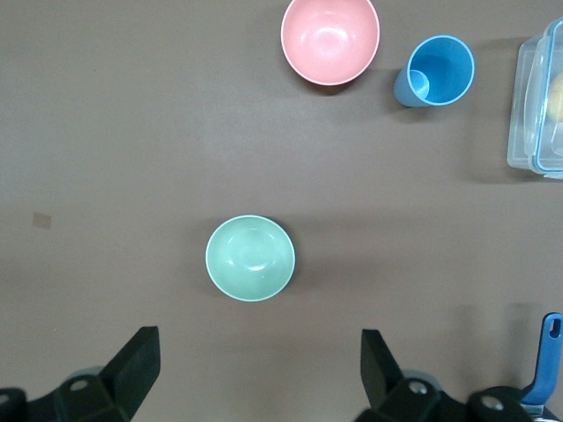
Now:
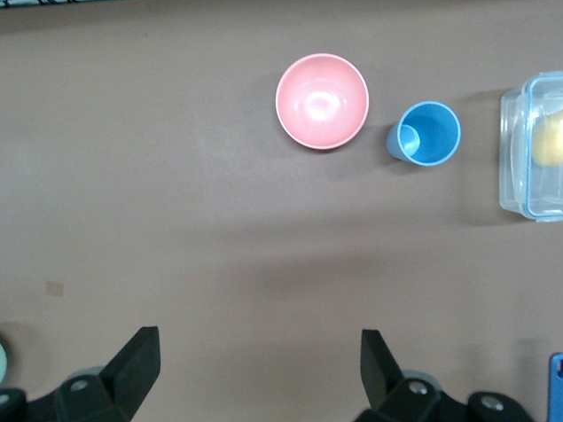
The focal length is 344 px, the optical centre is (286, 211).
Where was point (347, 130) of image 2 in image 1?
[355, 67]
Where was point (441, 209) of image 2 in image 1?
[445, 162]
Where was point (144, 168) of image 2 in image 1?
[139, 99]
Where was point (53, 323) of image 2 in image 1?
[39, 255]
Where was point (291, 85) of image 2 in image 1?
[299, 16]
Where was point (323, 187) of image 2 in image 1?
[325, 131]
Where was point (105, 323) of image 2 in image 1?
[93, 259]
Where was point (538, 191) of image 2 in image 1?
[550, 144]
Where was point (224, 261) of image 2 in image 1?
[218, 203]
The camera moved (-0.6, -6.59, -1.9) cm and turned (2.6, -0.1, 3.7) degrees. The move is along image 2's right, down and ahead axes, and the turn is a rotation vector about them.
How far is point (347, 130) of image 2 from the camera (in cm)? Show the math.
In image 1: (355, 67)
Lens distortion: small
Corrected for the turn = (355, 67) rotated by (-2.6, 0.1, -3.7) degrees = (346, 81)
Shift in y = 81 - 130 = -49 px
Pixels from centre = 81 - 211 = -130 px
Depth = (focal length * move down - pixels from centre * move ahead) / shift = (344 * (-6.59) - (-130) * (-1.9)) / (-49) = (-2266.96 - 247) / (-49) = -2513.96 / (-49) = 51.3 cm
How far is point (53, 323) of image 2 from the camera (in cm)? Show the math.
In image 1: (39, 255)
Lens distortion: small
Corrected for the turn = (39, 255) rotated by (-2.6, 0.1, -3.7) degrees = (42, 287)
Shift in y = 287 - 323 = -36 px
Pixels from centre = 287 - 211 = 76 px
Depth = (focal length * move down - pixels from centre * move ahead) / shift = (344 * (-6.59) - 76 * (-1.9)) / (-36) = (-2266.96 - (-144.4)) / (-36) = -2122.56 / (-36) = 59.0 cm
